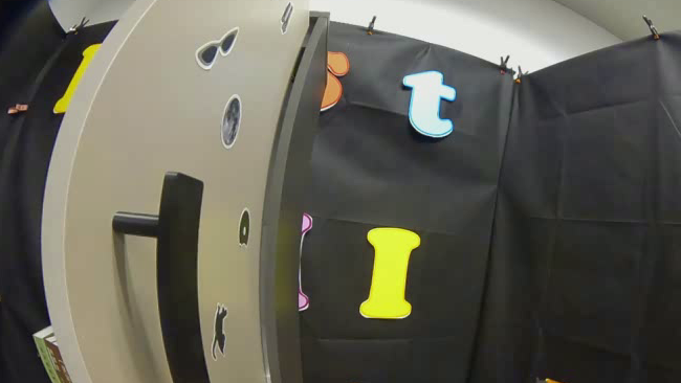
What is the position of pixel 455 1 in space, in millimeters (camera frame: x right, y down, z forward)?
(426, -1017, 1268)

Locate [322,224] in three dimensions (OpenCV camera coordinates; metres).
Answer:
(-0.057, 0.110, 1.011)

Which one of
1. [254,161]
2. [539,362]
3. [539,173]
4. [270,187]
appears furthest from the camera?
[539,173]

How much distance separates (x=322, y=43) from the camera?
1.740 ft

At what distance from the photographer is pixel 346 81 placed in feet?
3.492

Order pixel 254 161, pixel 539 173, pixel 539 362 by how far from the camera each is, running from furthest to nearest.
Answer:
pixel 539 173, pixel 539 362, pixel 254 161

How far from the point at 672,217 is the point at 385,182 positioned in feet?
2.773

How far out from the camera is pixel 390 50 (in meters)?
1.133

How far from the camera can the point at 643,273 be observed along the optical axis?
20.74 inches

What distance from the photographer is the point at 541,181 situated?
0.972m

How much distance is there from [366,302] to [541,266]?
1.927ft

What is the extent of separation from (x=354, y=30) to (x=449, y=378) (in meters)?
1.543

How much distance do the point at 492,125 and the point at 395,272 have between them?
2.425ft

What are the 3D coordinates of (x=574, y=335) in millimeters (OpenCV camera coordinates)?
(633, 457, 688)

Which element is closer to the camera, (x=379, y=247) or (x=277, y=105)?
(x=277, y=105)

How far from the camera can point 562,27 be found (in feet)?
4.874

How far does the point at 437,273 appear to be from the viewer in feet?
3.645

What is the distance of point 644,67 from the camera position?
594mm

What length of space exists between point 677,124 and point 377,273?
1018mm

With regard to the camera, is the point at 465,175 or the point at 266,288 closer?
the point at 266,288

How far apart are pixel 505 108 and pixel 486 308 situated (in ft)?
3.005

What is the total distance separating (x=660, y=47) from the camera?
0.535m
